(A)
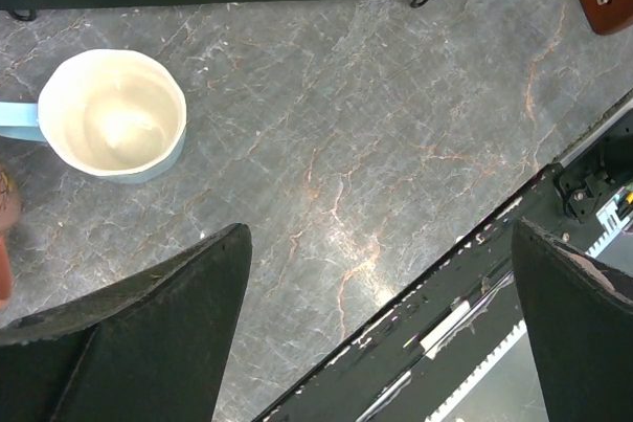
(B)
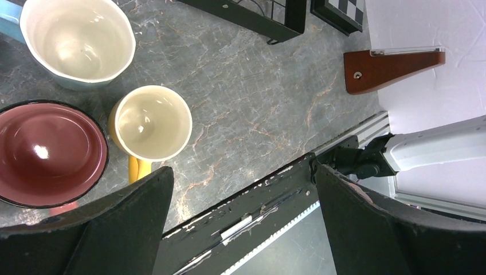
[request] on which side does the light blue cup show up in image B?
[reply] Left
